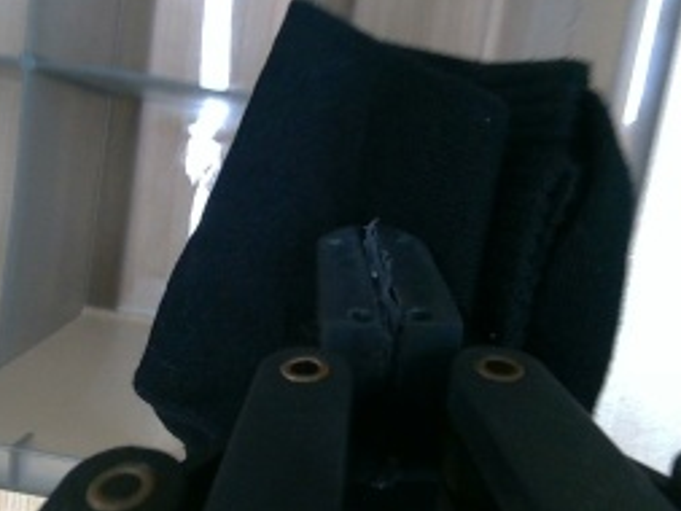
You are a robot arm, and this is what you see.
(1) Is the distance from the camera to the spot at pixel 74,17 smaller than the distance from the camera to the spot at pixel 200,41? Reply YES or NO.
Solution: YES
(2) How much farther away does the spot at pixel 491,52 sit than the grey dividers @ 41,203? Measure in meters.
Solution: Around 0.034 m deeper.
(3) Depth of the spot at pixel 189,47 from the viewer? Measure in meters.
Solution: Roughly 0.175 m.
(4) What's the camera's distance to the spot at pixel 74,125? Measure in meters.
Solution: 0.153 m.
